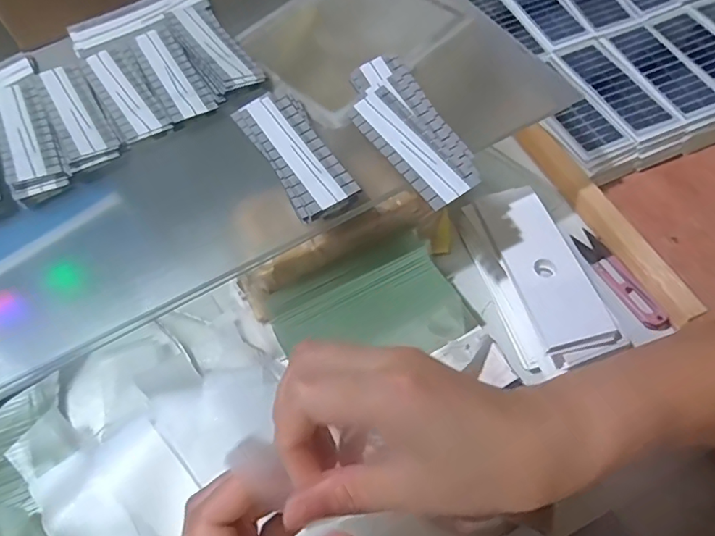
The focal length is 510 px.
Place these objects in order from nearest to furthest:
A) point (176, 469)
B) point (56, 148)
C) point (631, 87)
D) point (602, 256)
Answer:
point (176, 469)
point (56, 148)
point (602, 256)
point (631, 87)

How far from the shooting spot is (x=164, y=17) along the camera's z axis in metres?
0.472

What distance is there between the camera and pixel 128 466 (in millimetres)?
345

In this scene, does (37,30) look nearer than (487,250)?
No

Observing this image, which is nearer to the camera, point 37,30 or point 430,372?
point 430,372

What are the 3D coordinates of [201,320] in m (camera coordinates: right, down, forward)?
(-0.133, 0.045, 0.430)

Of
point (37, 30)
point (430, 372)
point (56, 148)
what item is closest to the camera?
point (430, 372)

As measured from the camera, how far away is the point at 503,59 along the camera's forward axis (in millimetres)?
495

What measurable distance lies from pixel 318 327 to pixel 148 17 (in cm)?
33.8

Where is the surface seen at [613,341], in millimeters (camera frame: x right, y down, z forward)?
(185, 53, 372)

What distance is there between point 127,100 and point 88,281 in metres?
0.154

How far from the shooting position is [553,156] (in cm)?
50.1

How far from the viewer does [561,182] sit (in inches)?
19.59

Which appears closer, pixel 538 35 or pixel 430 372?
pixel 430 372

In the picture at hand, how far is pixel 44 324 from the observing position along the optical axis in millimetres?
388

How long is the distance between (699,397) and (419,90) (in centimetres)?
28.2

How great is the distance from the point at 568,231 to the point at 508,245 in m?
0.093

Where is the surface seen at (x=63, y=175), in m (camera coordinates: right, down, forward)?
(-0.229, -0.072, 0.388)

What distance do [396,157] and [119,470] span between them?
296 mm

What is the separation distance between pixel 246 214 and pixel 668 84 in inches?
16.99

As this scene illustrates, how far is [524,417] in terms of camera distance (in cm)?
22.2

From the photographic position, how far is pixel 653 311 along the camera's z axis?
0.415m

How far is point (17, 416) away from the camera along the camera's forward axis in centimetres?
38.5
